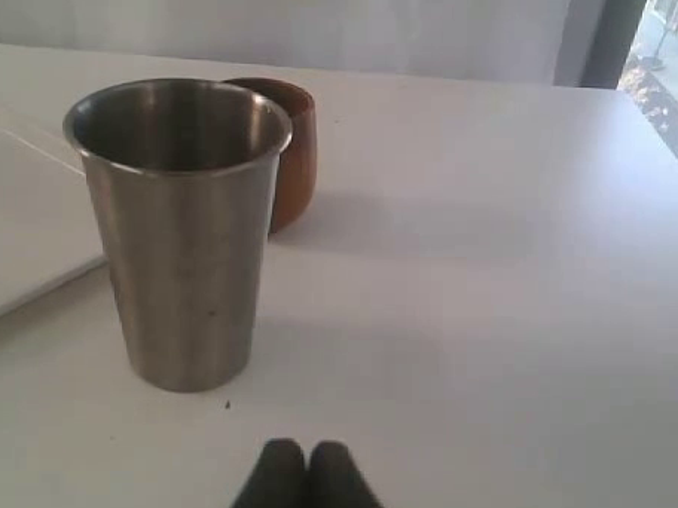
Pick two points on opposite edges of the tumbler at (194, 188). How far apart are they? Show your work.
Physical span ≈ 13.6 cm
Edges: (164, 80), (245, 366)
Span in the image = sqrt((245 - 164)^2 + (366 - 80)^2) = 297 px
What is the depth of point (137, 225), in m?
0.276
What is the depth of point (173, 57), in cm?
74.2
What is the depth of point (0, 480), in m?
0.301
